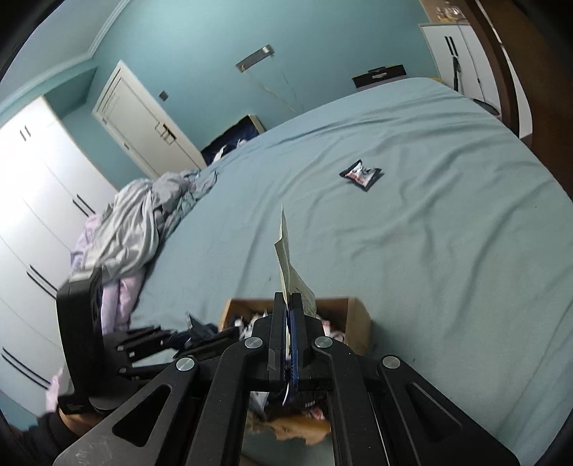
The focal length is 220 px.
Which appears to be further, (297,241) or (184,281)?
(184,281)

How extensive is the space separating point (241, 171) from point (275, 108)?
3.996 ft

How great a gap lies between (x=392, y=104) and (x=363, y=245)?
1.759 feet

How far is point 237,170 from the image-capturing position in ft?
2.736

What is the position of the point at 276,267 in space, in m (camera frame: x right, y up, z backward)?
(-0.016, -0.041, -0.385)

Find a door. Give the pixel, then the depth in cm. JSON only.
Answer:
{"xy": [140, 125], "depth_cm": 185.8}

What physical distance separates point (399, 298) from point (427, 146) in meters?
0.330

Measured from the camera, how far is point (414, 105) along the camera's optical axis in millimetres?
468

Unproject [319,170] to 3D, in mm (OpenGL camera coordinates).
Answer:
(81, 175, -505)

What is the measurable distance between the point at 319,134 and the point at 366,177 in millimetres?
340

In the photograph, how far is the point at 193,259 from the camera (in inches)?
22.39

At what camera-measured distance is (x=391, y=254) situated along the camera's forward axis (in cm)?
27.9

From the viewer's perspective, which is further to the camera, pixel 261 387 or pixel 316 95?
pixel 316 95

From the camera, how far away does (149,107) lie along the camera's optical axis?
1671 mm

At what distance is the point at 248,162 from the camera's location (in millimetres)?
824

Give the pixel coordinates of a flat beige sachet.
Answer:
[287, 265]

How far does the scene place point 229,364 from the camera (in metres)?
0.067

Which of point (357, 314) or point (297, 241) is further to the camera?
point (297, 241)

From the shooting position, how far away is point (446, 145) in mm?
325
